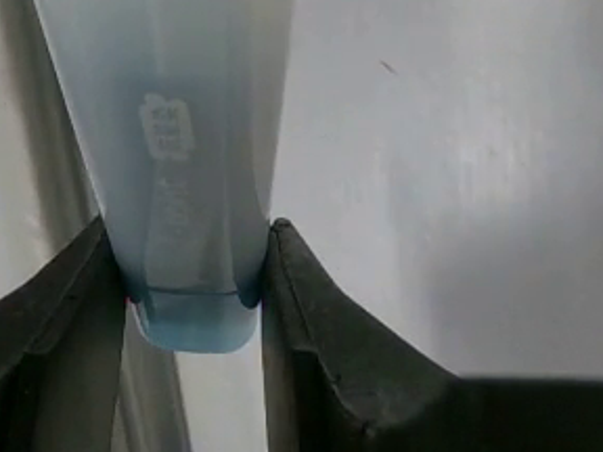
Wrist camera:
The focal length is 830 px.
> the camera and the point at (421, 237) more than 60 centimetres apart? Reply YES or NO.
NO.
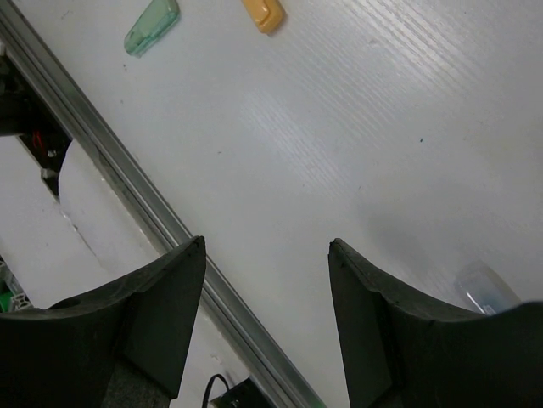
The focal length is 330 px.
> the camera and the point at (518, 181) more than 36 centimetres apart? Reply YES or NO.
NO.
